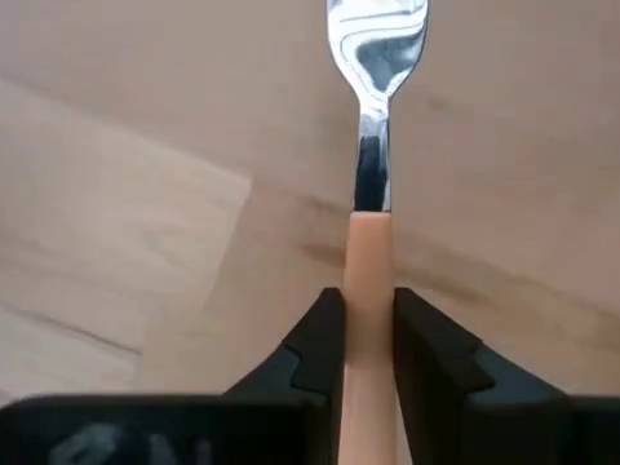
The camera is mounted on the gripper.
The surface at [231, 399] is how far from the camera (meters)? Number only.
0.035
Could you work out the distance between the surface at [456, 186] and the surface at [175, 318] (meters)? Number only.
0.105
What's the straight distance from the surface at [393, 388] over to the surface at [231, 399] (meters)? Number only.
0.067
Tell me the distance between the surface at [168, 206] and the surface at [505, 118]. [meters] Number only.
0.119
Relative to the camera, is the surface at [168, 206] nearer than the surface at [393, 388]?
No.
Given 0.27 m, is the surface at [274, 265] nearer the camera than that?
Yes.
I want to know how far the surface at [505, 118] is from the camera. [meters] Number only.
0.141
